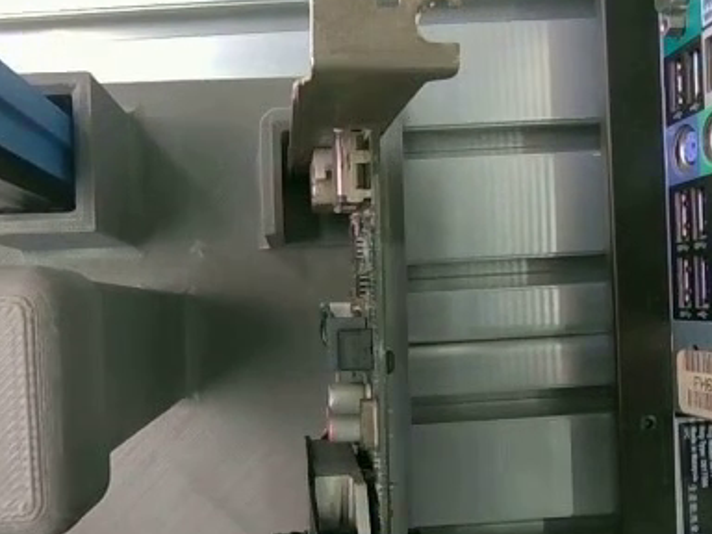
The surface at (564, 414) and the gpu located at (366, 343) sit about 100 mm from each other.
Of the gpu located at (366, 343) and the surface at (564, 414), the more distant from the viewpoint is the surface at (564, 414).
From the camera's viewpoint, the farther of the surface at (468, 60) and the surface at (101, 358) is the surface at (468, 60).
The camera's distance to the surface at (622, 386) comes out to 207 mm.
